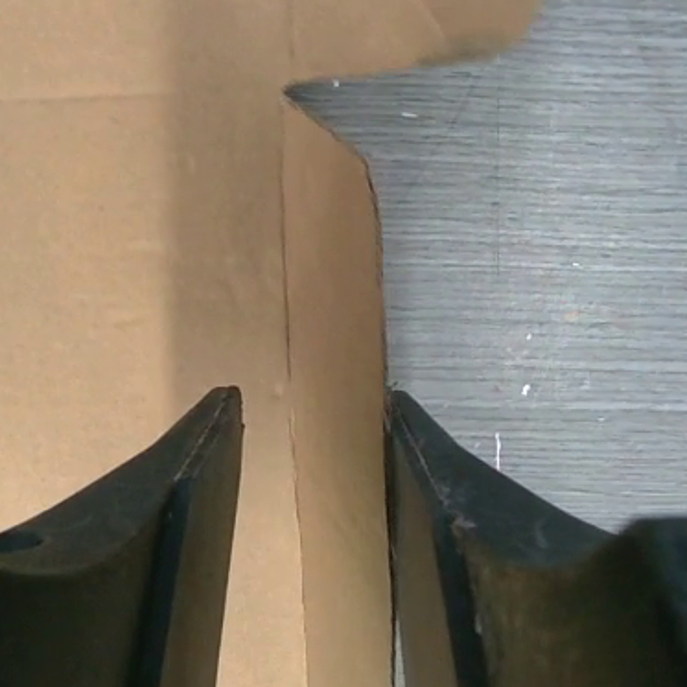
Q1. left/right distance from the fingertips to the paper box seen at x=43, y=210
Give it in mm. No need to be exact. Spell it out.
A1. Seventy-six millimetres left.

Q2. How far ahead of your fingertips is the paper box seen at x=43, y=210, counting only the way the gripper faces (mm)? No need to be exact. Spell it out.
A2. Seventy-three millimetres.

